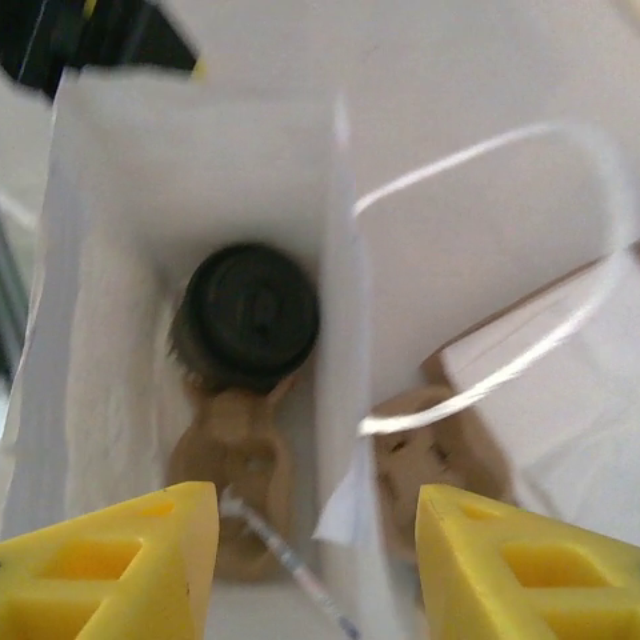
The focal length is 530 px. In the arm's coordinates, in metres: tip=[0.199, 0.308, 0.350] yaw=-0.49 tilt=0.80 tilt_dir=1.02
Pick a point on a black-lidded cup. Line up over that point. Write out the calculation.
Black-lidded cup: at (250, 314)
Spot straight below the gripper: (287, 503)
Offset right in the image ≈ -0.026 m
Offset up in the image ≈ 0.105 m
Image right, in the arm's axes = (cos(yaw), sin(yaw)) = (cos(-0.49), sin(-0.49)) = (0.882, -0.471)
Image up, in the arm's axes = (-sin(yaw), cos(yaw)) = (0.471, 0.882)
Move = offset right · image right + offset up · image up = -0.026 · (0.882, -0.471) + 0.105 · (0.471, 0.882) = (0.027, 0.105) m
Goal = tip + move = (0.199, 0.308) + (0.027, 0.105) = (0.226, 0.413) m
Distance to move = √(0.027² + 0.105²) = 0.108 m
Lined up before the move (within 0.02 m)? 0.108 ≥ 0.02, so no
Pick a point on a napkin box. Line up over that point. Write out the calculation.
Napkin box: at (634, 387)
Spot straight below the gripper: (287, 503)
Offset right in the image ≈ 0.268 m
Offset up in the image ≈ 0.088 m
Image right, in the arm's axes = (cos(yaw), sin(yaw)) = (cos(-0.49), sin(-0.49)) = (0.882, -0.471)
Image up, in the arm's axes = (-sin(yaw), cos(yaw)) = (0.471, 0.882)
Move = offset right · image right + offset up · image up = 0.268 · (0.882, -0.471) + 0.088 · (0.471, 0.882) = (0.278, -0.049) m
Goal = tip + move = (0.199, 0.308) + (0.278, -0.049) = (0.477, 0.259) m
Distance to move = √(0.278² + (-0.049)²) = 0.282 m
Lined up before the move (within 0.02 m)? 0.282 ≥ 0.02, so no
